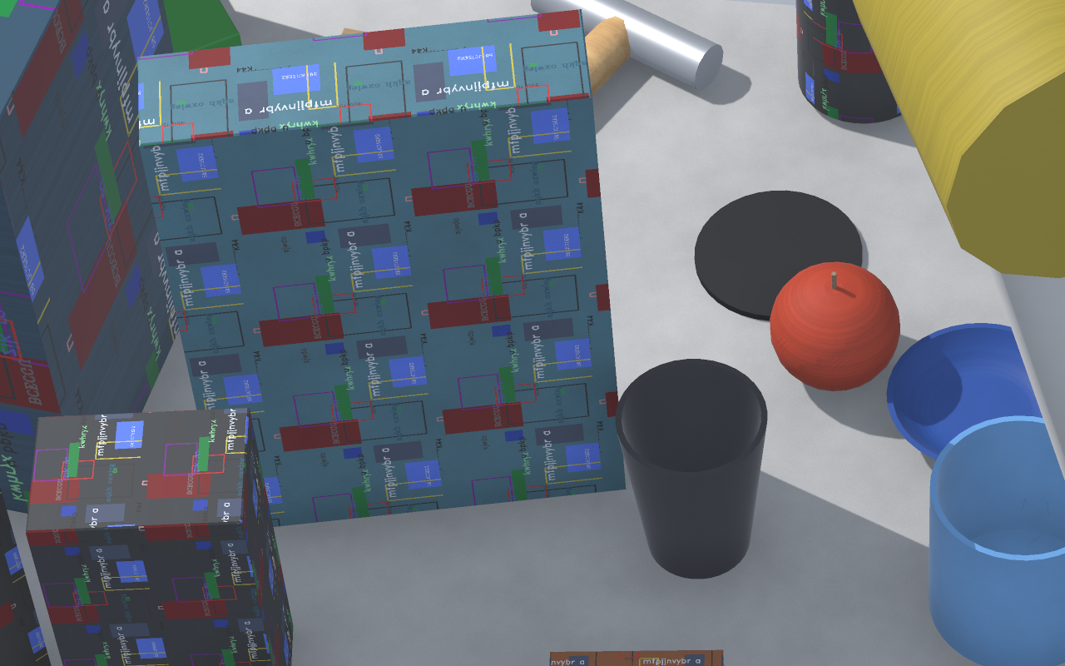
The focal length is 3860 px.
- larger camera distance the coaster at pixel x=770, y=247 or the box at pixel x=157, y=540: the coaster
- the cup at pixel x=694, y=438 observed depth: 1.87 meters
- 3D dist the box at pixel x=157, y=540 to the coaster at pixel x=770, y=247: 0.43 meters
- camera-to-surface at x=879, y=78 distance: 2.02 meters
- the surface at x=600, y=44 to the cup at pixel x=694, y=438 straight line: 0.29 meters
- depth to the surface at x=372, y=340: 1.81 meters
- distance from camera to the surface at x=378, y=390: 1.83 meters
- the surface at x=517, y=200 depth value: 1.74 meters
